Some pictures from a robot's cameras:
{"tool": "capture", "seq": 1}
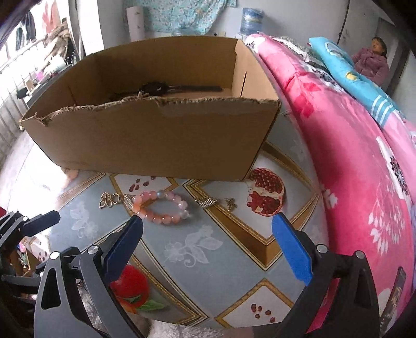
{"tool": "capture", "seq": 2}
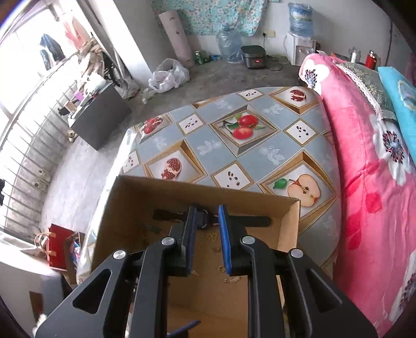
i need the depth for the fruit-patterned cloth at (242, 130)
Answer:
Roughly 38.4 cm.
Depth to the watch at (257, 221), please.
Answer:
I'd estimate 27.1 cm.
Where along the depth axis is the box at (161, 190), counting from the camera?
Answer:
26.7 cm, roughly.
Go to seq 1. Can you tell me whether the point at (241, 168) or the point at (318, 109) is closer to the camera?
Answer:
Looks like the point at (241, 168).
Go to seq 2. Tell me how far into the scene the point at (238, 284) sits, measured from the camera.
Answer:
22.9 cm or so.
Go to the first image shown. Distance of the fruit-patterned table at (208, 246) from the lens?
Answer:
It's about 14.9 cm away.
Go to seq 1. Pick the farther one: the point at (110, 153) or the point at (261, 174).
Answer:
The more distant is the point at (261, 174).
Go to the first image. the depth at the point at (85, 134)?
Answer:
Looks like 11.9 cm.
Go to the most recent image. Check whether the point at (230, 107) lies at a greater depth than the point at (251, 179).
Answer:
yes
